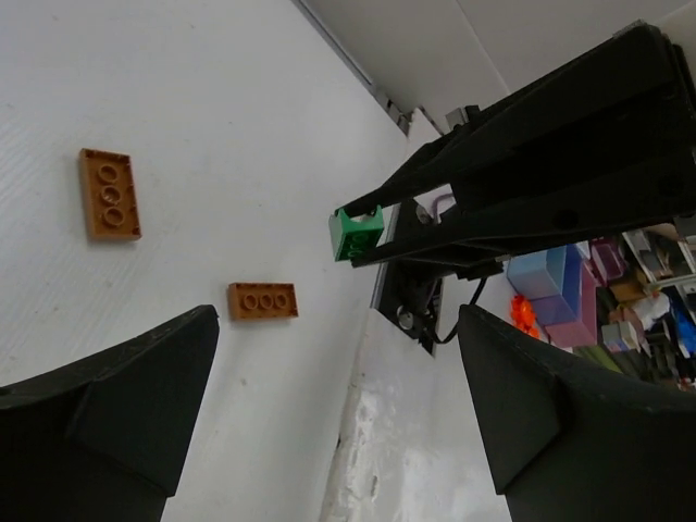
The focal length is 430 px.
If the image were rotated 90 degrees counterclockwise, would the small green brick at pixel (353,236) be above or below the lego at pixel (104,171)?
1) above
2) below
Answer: 1) above
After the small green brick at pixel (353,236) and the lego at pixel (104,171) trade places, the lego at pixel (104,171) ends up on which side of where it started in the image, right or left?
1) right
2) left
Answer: 1) right
